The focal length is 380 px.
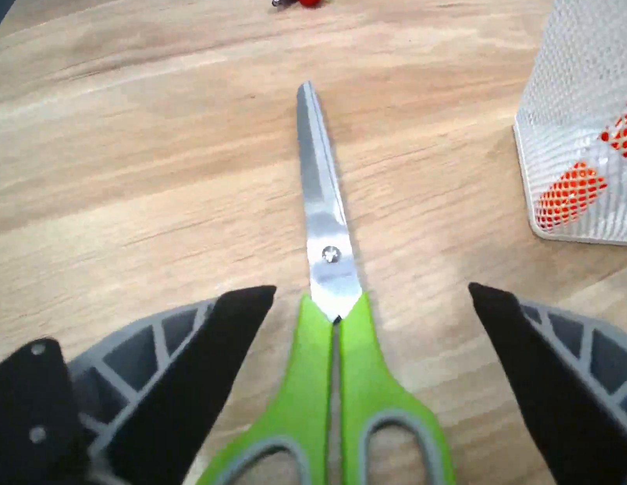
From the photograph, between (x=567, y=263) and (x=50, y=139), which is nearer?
(x=567, y=263)

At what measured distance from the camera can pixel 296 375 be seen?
12.0cm

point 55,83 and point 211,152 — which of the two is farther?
point 55,83

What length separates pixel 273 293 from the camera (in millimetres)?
126

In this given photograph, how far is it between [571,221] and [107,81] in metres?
0.23

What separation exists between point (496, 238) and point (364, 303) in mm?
63

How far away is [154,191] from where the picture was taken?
16.4 cm

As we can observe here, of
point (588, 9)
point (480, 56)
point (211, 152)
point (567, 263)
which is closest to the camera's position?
point (588, 9)

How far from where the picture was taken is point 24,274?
5.92 inches

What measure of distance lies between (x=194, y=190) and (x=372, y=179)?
0.07 metres

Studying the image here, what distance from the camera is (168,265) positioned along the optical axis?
0.15 meters

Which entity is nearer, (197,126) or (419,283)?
(419,283)

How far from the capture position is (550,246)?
142 mm

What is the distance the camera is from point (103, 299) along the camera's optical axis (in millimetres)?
144

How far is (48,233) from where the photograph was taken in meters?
0.16

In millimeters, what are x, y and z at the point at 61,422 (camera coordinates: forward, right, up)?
(62, -43, -31)

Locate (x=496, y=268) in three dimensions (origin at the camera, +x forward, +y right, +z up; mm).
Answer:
(140, 70, -11)

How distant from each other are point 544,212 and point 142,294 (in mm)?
155

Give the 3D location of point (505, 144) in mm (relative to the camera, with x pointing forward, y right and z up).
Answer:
(166, 91, 46)

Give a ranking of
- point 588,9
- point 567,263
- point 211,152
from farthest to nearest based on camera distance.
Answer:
point 211,152 > point 567,263 > point 588,9

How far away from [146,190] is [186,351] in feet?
0.32

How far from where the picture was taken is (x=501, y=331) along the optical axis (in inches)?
3.76
